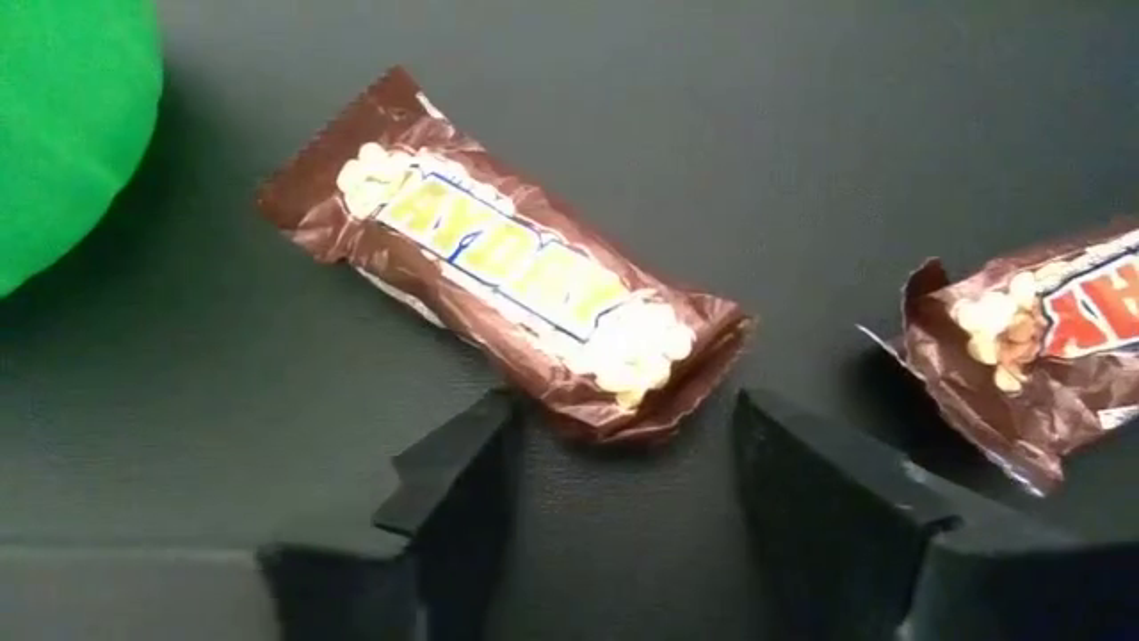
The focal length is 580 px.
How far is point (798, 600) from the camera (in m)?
0.09
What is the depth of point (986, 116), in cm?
11.6
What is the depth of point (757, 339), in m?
0.10
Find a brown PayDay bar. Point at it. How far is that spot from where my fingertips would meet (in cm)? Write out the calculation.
Where the fingertips would meet: at (627, 426), depth ≈ 11.0 cm
Brown PayDay bar: at (508, 275), depth ≈ 8.8 cm
Forward = object depth − fingertip depth = 8.8 − 11.0 = -2.2 cm
Right of the fingertips ≈ -2.0 cm
Down from the fingertips ≈ -2.7 cm
Straight-line distance = √(forward² + right² + down²) = √((-2.2)² + (-2.0)² + (-2.7)²) = 4.0 cm
